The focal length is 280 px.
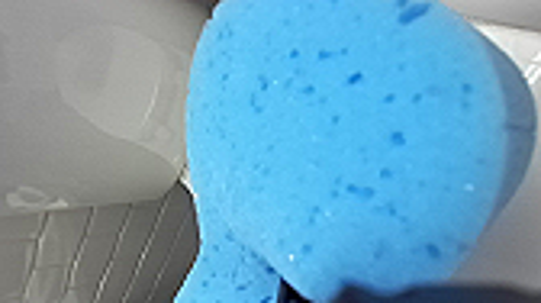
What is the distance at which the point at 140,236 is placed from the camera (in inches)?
29.06

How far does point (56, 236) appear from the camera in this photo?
59.9 centimetres

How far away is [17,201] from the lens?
0.369 meters

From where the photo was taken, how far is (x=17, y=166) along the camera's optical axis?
0.339 m

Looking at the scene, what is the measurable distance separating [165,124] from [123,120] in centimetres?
5.9

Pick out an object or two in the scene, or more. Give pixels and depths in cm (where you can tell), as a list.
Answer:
- glossy white lid (98, 104): 36.2 cm
- sponge (346, 146)

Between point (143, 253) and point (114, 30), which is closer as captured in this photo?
point (114, 30)

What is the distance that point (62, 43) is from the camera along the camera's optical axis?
316mm

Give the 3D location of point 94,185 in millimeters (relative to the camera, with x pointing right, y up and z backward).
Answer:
(-246, -46, -411)

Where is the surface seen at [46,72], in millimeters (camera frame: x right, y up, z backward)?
(-245, 92, -316)

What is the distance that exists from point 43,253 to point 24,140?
1.315 feet

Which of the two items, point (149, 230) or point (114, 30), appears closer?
point (114, 30)

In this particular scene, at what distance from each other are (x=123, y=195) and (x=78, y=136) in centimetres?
12.9

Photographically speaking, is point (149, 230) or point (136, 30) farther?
point (149, 230)

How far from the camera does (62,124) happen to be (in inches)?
13.62

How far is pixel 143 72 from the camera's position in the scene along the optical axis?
15.01 inches

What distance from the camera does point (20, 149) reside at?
0.332 meters

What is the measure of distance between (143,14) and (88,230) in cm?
51.4
